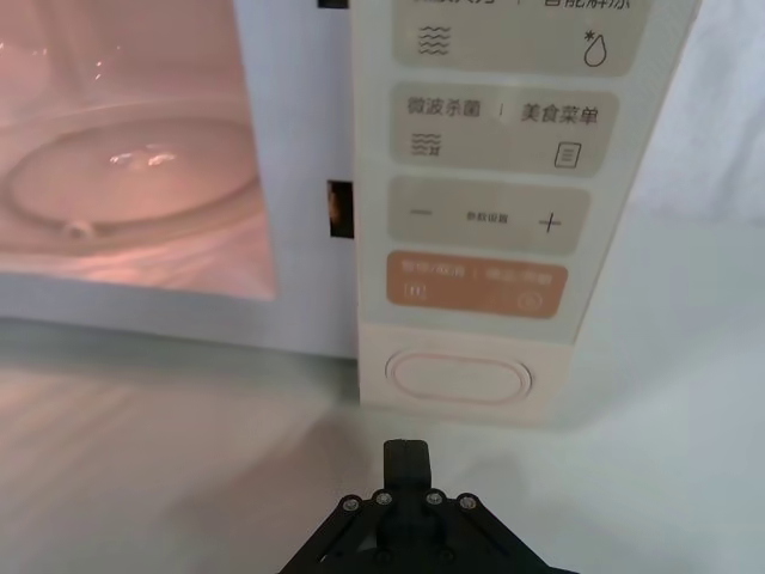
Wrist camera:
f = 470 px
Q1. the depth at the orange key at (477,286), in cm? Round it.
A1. 16

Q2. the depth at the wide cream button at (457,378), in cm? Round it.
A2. 19

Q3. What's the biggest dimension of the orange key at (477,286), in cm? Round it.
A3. 6

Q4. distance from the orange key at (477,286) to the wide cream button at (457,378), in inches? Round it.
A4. 2

